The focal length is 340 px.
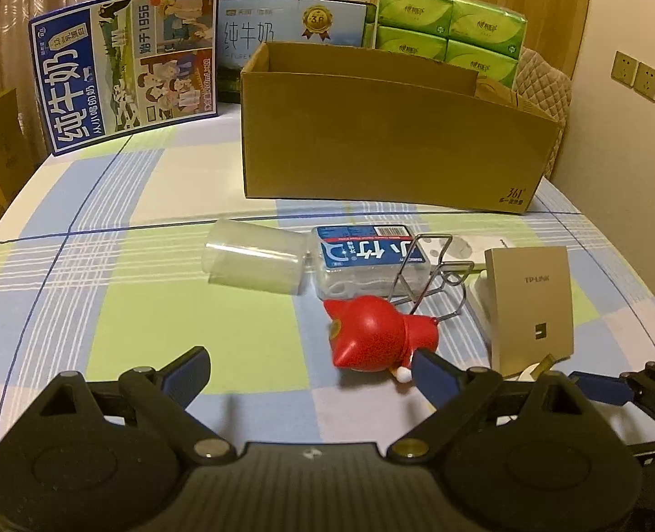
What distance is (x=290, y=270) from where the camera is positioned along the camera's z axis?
0.233 m

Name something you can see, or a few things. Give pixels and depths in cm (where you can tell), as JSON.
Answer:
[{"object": "open cardboard box", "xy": [389, 149], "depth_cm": 29.7}, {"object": "blue label", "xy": [366, 260], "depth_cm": 23.3}, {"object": "clear plastic cup", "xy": [255, 262]}, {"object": "gold TP-LINK panel", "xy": [532, 303], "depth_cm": 20.7}, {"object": "wire rack", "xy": [439, 267]}, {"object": "checked tablecloth", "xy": [93, 299], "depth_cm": 21.4}]

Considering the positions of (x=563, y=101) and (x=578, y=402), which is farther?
(x=563, y=101)

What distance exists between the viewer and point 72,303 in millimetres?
206

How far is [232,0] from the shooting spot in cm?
40.1

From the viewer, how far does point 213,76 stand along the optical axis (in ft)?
1.423

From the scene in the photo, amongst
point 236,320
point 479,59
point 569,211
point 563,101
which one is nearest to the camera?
point 236,320

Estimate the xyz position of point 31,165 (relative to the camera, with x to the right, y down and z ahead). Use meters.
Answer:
(-1.065, -0.372, 0.830)

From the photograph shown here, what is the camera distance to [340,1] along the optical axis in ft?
1.250

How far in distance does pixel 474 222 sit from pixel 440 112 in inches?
5.02

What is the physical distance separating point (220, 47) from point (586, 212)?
3.341 feet

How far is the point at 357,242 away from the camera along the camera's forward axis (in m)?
0.246

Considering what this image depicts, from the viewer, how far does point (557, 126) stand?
0.279 meters

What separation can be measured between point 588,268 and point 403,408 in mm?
299

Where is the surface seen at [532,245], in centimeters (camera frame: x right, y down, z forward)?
(22.7, -2.3, 32.5)

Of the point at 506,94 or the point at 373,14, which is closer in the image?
the point at 506,94

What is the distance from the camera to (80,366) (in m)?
0.171

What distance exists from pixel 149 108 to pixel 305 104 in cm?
30.5
